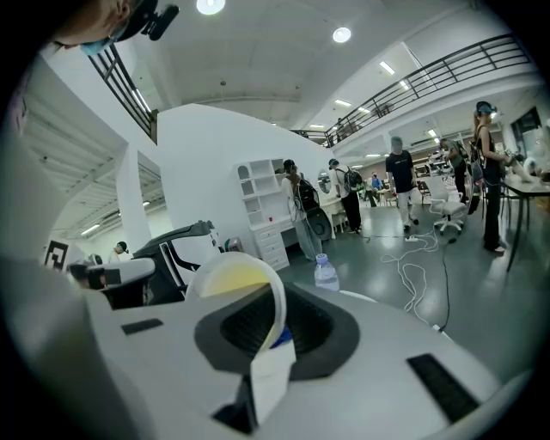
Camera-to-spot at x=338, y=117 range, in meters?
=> 4.97m
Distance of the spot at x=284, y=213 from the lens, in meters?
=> 2.53m
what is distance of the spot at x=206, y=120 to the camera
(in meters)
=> 1.97m
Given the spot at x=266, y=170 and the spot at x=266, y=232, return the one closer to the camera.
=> the spot at x=266, y=232
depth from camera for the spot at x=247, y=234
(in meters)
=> 2.29m
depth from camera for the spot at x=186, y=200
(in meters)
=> 1.93m
